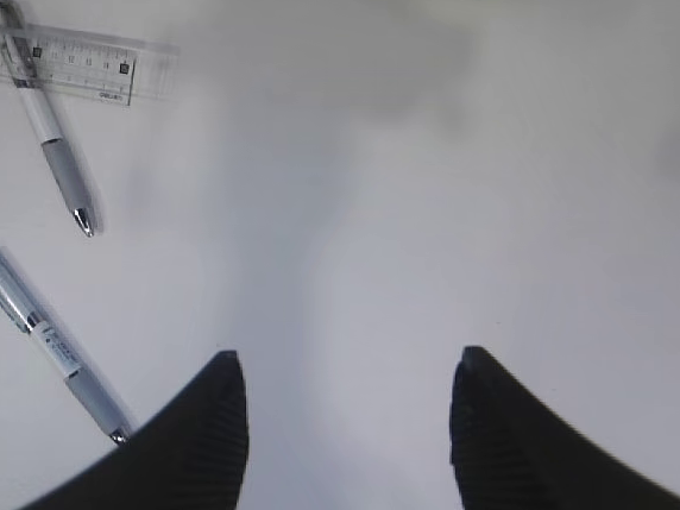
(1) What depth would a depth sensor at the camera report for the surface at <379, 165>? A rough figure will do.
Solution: 13 in.
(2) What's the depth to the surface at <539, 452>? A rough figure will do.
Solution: 3 in.
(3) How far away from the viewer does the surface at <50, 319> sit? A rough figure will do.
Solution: 13 in.
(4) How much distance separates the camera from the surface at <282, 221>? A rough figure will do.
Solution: 13 in.
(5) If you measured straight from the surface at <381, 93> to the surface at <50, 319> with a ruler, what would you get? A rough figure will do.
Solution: 9 in.
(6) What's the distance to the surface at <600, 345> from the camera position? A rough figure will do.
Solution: 13 in.
